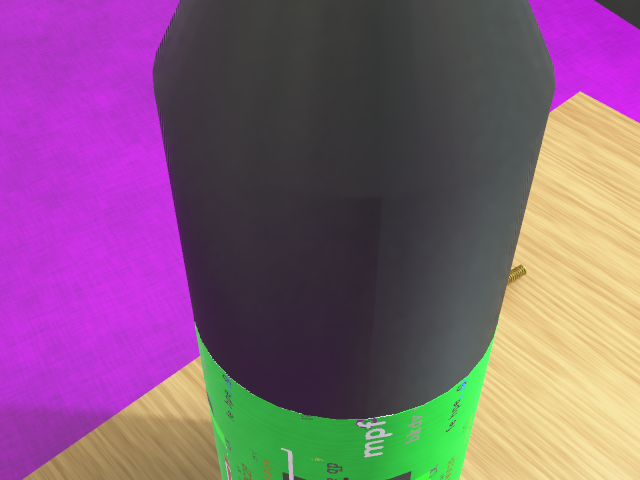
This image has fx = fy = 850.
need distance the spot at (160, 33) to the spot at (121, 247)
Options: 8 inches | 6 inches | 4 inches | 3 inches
8 inches
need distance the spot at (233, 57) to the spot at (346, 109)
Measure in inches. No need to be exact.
1 inch.
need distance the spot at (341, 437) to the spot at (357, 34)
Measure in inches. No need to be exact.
4 inches.
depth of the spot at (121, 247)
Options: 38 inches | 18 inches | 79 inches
18 inches
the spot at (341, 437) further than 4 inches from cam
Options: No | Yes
Yes
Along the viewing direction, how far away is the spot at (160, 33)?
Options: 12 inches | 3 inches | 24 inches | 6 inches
24 inches
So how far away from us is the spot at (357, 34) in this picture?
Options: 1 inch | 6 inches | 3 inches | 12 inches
6 inches
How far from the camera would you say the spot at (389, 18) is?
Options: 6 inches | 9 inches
6 inches
